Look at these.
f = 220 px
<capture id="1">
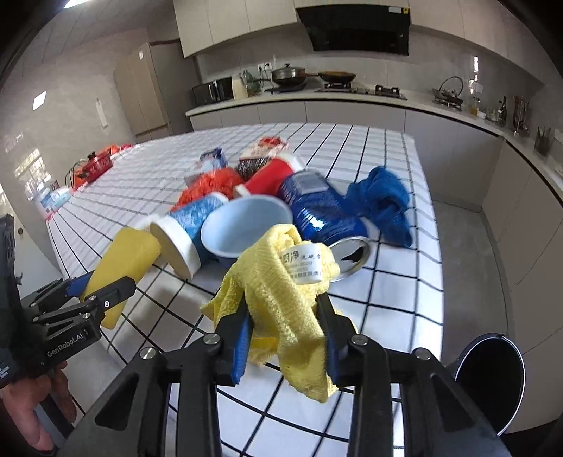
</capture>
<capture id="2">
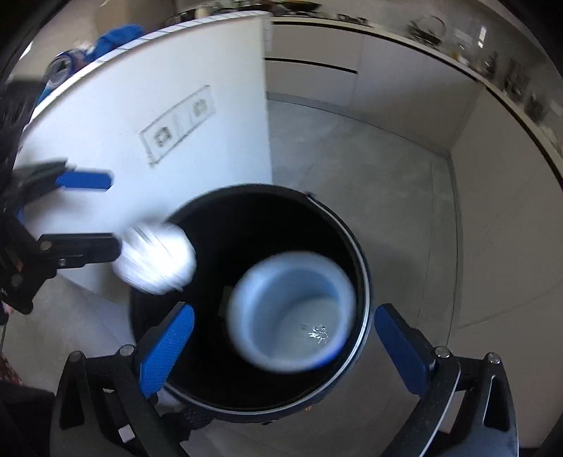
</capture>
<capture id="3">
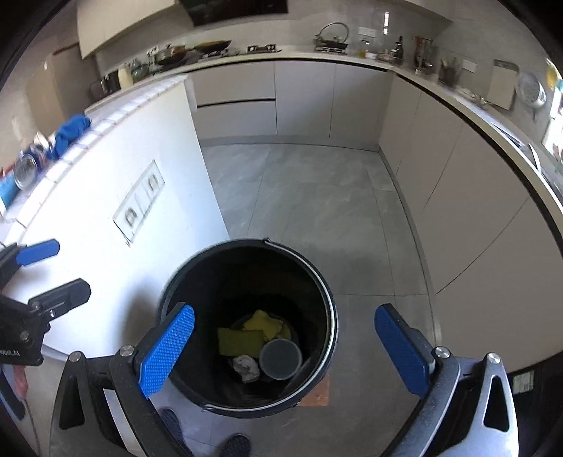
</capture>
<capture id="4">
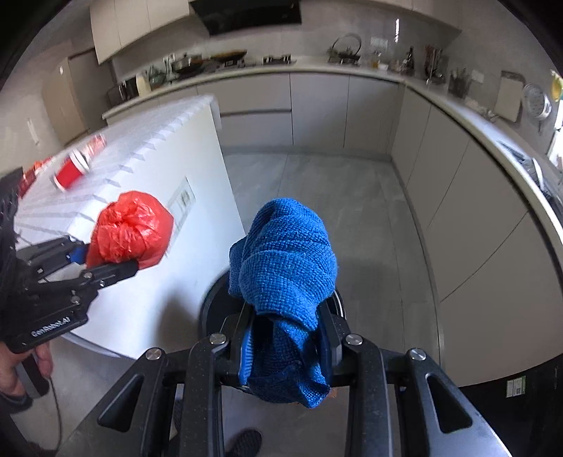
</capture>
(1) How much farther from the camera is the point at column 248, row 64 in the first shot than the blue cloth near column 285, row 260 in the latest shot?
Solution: 163.5 cm.
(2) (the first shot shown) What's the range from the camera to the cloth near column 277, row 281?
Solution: 9.7 cm.
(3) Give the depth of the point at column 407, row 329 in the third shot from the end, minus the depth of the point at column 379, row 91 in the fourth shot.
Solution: -111.9 cm.
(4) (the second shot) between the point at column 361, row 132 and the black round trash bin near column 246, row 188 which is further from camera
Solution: The point at column 361, row 132.
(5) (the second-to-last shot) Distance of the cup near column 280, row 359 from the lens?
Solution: 38.0 cm.
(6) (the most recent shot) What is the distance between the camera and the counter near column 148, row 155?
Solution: 32.7 cm.
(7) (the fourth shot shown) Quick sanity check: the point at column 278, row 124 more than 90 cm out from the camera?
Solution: Yep.
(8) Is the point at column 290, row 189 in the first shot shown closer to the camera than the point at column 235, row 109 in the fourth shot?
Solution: Yep.
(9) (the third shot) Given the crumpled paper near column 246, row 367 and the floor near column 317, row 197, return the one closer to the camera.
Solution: The crumpled paper.
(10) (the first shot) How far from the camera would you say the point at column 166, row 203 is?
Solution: 35.2 cm.
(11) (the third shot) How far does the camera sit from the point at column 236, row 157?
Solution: 162.9 cm.
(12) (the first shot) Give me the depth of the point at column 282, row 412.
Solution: 12.2 cm.
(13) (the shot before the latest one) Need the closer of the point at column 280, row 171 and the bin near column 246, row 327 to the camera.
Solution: The bin near column 246, row 327.
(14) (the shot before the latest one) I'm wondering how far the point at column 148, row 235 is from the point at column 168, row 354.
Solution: 44.3 cm.
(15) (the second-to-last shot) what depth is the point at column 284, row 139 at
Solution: 169.4 cm.
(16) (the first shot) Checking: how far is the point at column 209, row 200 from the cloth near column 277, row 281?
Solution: 16.4 cm.
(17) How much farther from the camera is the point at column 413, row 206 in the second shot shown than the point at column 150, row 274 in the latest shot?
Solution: 66.4 cm.
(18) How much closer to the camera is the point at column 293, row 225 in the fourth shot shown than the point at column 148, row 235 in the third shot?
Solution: 31.9 cm.
